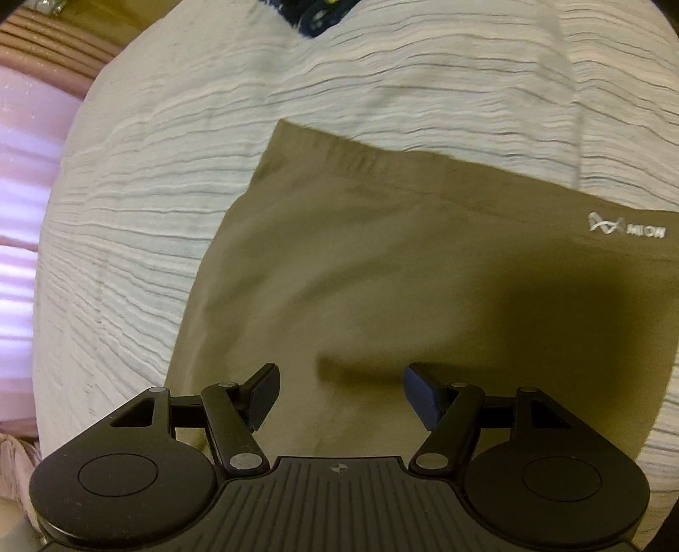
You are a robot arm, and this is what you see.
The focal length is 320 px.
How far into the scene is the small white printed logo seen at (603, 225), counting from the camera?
around 5.0 inches
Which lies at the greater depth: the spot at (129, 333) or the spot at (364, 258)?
the spot at (129, 333)
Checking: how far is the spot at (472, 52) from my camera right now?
around 6.8 inches
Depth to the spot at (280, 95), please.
around 9.8 inches
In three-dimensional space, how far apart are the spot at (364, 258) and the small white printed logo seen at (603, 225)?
around 5.6 inches
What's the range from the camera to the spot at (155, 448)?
around 2.2 inches
